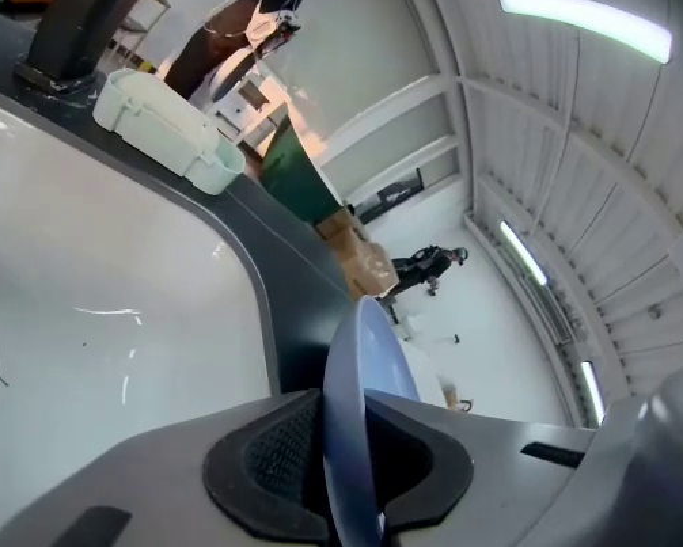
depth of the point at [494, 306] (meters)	3.472
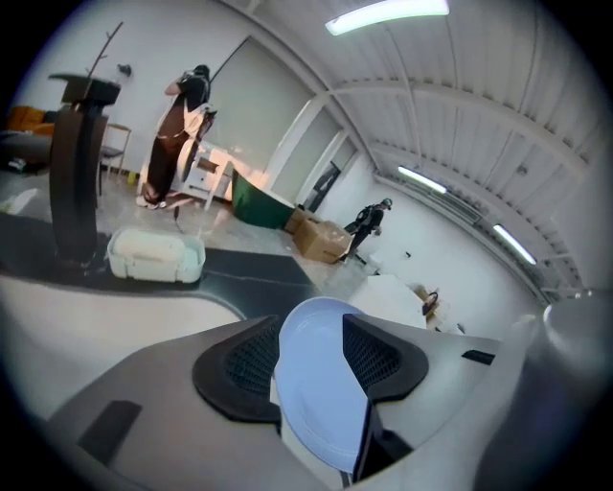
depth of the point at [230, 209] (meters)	2.177
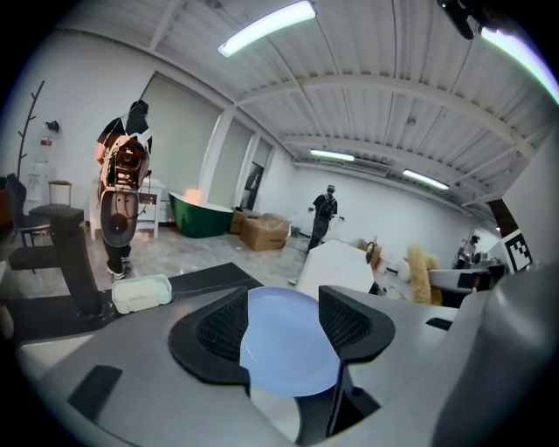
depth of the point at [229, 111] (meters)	2.156
